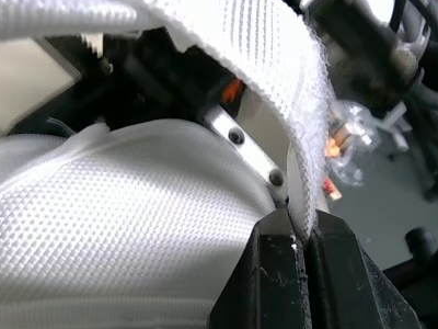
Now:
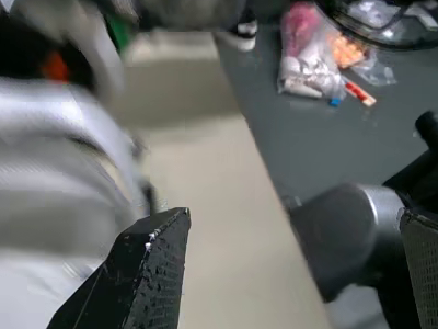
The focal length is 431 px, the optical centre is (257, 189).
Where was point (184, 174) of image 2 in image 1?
hidden
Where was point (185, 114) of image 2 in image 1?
hidden
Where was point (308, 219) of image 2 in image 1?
hidden
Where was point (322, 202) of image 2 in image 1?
hidden
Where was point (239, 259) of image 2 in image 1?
out of view
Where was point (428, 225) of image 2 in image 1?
on the gripper
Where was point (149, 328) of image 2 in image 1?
on the gripper
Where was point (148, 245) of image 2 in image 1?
on the gripper
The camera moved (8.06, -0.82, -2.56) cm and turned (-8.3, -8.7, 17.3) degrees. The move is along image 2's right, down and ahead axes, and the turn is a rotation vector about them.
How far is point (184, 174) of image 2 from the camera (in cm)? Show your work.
Match in image 1: hidden, so can't triangulate
Depth: about 23.1 cm
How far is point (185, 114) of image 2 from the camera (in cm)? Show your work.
Match in image 1: hidden, so can't triangulate
Depth: about 26.0 cm
